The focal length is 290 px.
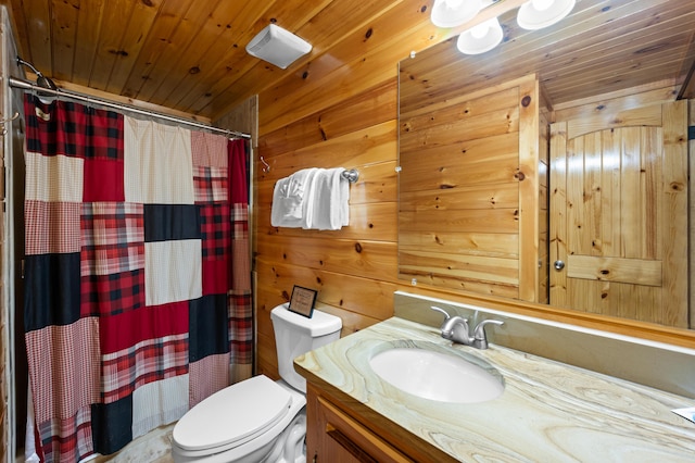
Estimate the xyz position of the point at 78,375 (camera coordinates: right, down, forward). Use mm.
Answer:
(-1309, 701, 1429)

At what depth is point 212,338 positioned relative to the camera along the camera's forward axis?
188 cm

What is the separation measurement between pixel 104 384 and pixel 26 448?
0.39 m

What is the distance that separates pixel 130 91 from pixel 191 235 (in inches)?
47.1

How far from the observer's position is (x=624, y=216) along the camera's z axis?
2.38 ft

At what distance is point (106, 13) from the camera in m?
1.33

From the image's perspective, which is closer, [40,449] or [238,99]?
[40,449]

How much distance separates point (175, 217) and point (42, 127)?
674 mm

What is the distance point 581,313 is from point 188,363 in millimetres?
1967

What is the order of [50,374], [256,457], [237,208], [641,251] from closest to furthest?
[641,251]
[256,457]
[50,374]
[237,208]

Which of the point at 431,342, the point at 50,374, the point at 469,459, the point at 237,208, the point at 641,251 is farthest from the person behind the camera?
the point at 237,208

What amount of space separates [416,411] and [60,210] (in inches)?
67.8

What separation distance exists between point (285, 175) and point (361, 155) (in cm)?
63

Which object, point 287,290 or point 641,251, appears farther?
point 287,290

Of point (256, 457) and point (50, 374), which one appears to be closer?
point (256, 457)

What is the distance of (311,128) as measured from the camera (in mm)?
1599

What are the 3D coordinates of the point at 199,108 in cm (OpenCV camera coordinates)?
(-119, -99, 236)

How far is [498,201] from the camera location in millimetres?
941

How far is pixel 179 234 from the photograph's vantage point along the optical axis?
1735mm

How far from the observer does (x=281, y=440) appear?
124 centimetres

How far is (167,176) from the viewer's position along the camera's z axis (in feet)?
5.59

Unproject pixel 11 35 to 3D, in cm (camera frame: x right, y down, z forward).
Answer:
(-152, -89, 133)

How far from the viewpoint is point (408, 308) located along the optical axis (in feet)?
3.71
